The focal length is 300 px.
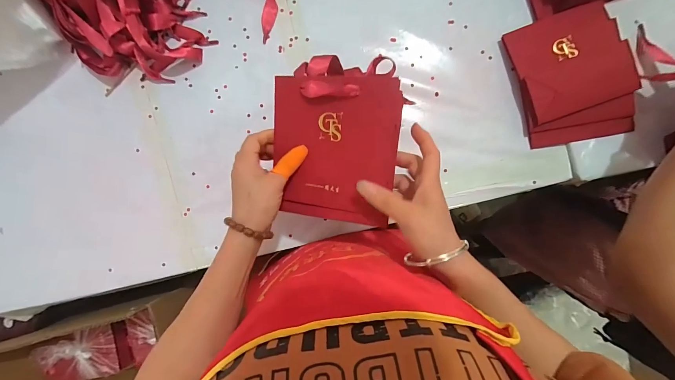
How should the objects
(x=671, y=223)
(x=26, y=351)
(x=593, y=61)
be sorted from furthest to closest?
(x=26, y=351)
(x=593, y=61)
(x=671, y=223)

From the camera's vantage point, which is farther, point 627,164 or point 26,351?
point 26,351

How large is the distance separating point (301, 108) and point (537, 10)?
14.97 inches

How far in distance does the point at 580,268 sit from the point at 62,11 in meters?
0.879

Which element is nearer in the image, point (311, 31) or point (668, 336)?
point (668, 336)

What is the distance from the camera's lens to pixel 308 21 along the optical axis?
454mm

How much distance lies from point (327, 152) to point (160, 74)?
327 millimetres

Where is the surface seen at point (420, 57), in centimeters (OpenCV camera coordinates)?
(12.5, -20.0, 44.4)

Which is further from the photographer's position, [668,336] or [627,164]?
[627,164]

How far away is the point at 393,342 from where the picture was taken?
16.2 cm

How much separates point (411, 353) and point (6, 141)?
660 mm

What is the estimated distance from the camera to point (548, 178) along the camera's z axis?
438mm

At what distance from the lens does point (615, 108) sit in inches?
16.08

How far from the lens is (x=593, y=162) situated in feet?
1.410

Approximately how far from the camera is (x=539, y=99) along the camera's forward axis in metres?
0.407

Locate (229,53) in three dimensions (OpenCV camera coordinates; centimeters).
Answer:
(-16.7, -21.3, 46.0)

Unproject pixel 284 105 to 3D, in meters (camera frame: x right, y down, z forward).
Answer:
(-0.060, -0.096, 0.333)

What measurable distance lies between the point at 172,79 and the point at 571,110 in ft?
1.940

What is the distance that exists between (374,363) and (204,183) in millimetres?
398

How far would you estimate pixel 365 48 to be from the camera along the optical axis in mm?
451

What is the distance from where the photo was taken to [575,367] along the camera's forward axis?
24.6 cm

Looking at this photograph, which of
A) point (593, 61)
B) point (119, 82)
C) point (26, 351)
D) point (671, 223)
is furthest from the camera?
point (26, 351)

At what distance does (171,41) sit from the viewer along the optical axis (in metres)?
0.459
